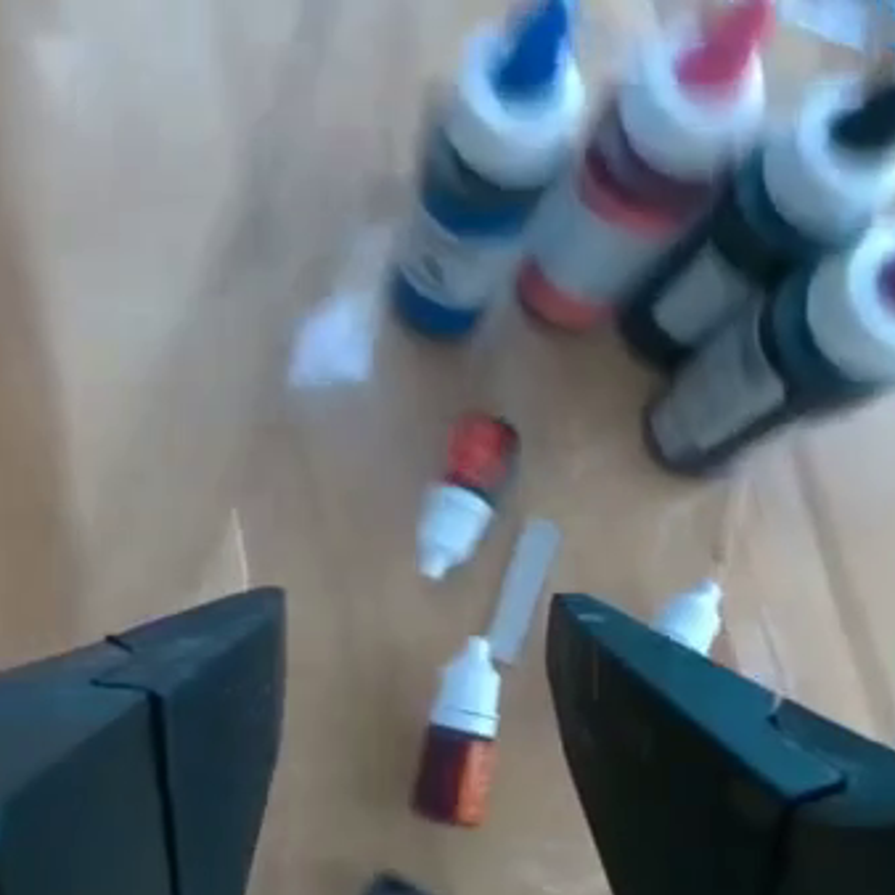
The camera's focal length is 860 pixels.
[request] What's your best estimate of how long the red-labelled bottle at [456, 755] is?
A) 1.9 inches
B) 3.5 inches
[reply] A)
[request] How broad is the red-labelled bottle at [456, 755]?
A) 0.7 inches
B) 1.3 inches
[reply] A)
